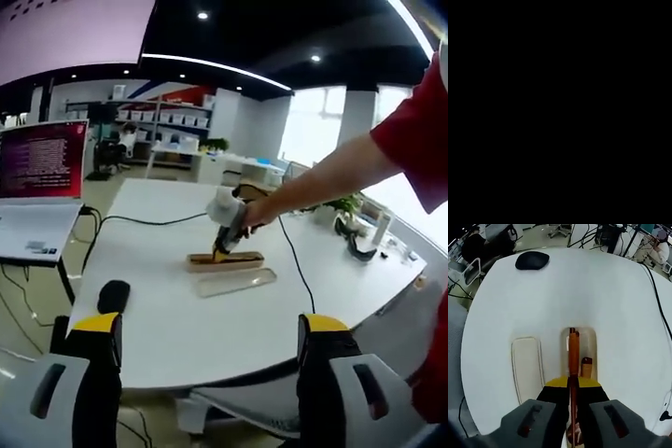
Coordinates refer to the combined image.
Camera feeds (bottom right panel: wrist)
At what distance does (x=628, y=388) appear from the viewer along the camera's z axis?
12.9 cm

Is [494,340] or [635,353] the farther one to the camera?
[494,340]

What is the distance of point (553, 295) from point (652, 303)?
0.25 meters

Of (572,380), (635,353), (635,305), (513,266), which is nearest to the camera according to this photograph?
(572,380)

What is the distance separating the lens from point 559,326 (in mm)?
164

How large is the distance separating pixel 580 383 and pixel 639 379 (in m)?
0.14

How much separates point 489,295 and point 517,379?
21.8 cm

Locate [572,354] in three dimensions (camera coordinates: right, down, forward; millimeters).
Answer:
(16, 24, 126)

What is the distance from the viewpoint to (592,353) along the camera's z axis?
147 millimetres

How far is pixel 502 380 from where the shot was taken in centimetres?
14.9

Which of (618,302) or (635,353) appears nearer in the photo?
(635,353)

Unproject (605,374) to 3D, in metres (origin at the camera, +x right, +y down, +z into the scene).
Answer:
(0.073, 0.064, 0.140)

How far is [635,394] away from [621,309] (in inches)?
6.96

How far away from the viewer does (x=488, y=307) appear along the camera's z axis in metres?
0.19

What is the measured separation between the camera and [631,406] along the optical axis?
0.12 meters

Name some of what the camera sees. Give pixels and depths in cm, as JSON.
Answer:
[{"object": "black mouse", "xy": [532, 260], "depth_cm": 18.8}, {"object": "open beige cutlery case", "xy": [592, 346], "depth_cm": 14.8}, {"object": "brown wooden-handled utensil", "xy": [573, 349], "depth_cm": 12.7}]

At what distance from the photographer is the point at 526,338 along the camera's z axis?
0.16 metres

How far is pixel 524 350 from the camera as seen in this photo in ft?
0.52
